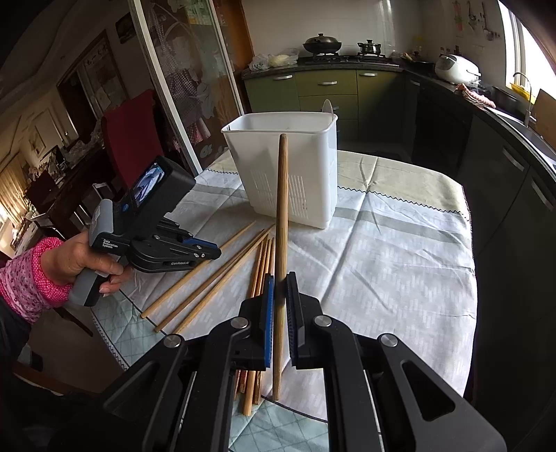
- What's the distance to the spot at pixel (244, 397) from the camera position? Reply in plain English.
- 18.0 cm or so.
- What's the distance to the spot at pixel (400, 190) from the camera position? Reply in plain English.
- 33.9 cm or so.
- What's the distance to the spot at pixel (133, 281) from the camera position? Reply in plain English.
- 31.8 cm or so.
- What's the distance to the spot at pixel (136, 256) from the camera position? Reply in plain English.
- 17.4 cm or so.
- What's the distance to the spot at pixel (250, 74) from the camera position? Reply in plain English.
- 133.2 cm or so.
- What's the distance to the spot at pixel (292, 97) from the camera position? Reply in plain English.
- 145.1 cm or so.
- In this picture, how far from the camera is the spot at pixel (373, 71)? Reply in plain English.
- The camera is 114.1 cm from the spot at pixel (373, 71).
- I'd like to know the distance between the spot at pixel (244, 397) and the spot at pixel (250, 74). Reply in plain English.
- About 180.4 cm, straight-line.
